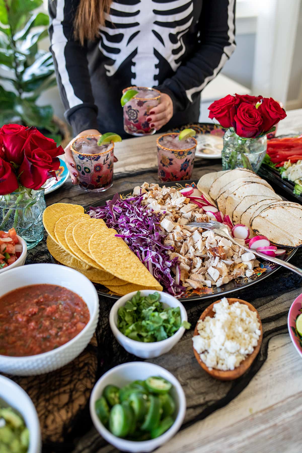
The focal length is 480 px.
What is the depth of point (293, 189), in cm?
102.0
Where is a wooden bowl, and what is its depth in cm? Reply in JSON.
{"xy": [245, 362], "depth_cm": 66.6}
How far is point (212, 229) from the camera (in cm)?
86.8
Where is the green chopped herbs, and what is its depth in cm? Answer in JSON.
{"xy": [149, 319], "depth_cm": 69.4}
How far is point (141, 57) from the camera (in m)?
1.209
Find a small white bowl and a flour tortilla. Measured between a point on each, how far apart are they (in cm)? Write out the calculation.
Small white bowl: at (147, 346), depth ≈ 66.1 cm
Flour tortilla: at (244, 192), depth ≈ 97.7 cm
Difference in the image plane ≈ 30.9 cm
Depth difference = 97.7 - 66.1 = 31.6 cm
Total distance = sqrt(difference in the image plane^2 + depth difference^2) = sqrt(30.9^2 + 31.6^2) = 44.2 cm
